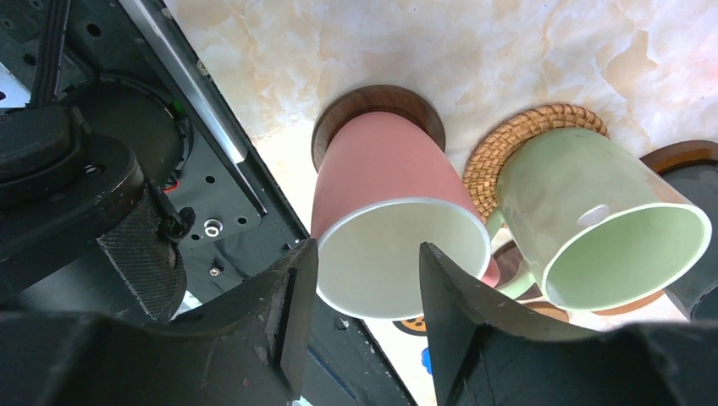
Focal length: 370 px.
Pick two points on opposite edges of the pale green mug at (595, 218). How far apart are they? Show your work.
Actual span ≈ 8.8 cm
Edge pixels: (540, 288), (641, 162)
Apparent span = √((641 − 540)² + (288 − 162)²) = 161 px
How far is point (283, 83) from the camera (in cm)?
21.8
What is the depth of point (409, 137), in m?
0.184
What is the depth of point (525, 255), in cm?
22.1
